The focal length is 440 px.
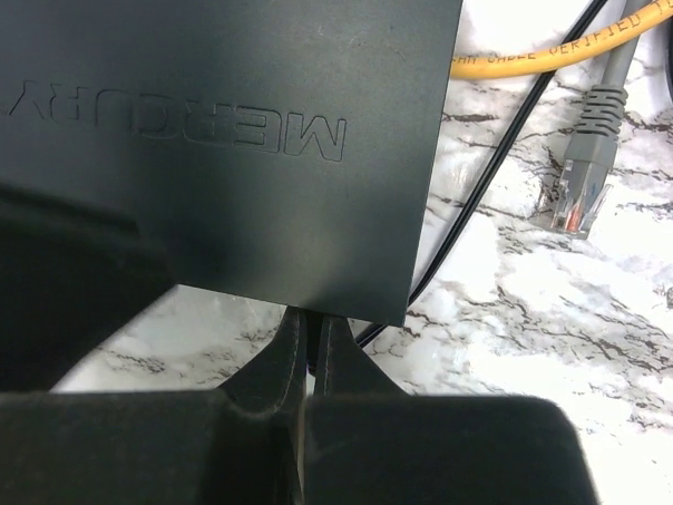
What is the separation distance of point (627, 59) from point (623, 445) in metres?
0.12

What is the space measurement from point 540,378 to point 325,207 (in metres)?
0.10

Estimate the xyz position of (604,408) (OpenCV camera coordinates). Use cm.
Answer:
(9.2, 5.3, 14.7)

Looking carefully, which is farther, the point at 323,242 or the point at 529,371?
the point at 529,371

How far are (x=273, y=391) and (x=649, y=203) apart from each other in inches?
5.07

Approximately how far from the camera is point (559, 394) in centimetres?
14.9

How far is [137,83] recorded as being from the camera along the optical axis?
119mm

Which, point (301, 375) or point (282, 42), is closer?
point (301, 375)

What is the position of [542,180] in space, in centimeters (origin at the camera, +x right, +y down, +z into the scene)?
(6.5, -2.3, 13.8)

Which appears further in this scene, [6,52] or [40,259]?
[6,52]

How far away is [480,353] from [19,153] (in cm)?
16.1

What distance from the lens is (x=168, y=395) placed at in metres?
0.03

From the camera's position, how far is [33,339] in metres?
0.08

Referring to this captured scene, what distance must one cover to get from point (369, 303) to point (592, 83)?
0.10 metres

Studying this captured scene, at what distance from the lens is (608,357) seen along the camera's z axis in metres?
0.14

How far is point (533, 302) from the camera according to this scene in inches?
5.70

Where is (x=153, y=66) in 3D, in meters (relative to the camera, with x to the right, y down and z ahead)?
(-0.049, -0.050, 0.117)

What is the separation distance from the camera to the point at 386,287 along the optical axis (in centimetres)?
12.2

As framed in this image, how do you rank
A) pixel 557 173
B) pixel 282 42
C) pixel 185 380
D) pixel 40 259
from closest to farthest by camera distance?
1. pixel 40 259
2. pixel 282 42
3. pixel 557 173
4. pixel 185 380

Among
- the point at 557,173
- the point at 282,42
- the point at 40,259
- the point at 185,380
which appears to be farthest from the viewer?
the point at 185,380

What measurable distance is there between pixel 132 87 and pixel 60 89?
0.02 meters

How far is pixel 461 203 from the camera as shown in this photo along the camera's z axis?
0.14 meters

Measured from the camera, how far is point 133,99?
12.0 centimetres
